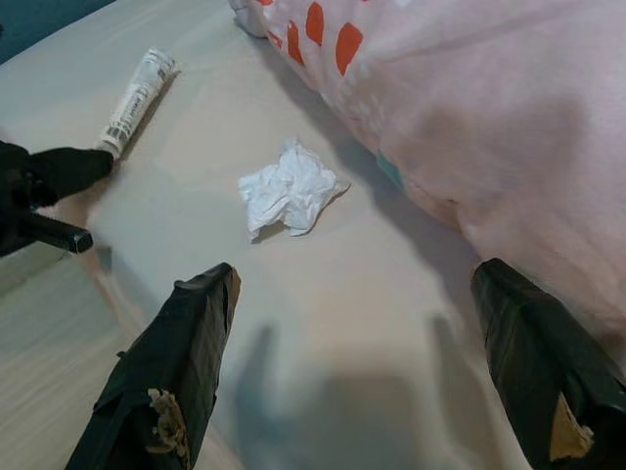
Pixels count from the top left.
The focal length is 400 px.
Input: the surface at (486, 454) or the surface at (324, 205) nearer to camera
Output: That would be the surface at (486, 454).
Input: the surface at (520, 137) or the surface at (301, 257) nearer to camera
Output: That would be the surface at (520, 137).
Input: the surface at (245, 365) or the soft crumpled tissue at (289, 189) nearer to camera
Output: That would be the surface at (245, 365).
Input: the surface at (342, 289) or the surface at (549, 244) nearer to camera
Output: That would be the surface at (549, 244).
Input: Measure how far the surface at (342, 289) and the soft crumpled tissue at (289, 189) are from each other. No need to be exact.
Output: Around 3 in, point to point.
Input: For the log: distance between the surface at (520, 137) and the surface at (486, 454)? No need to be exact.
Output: ~4 in
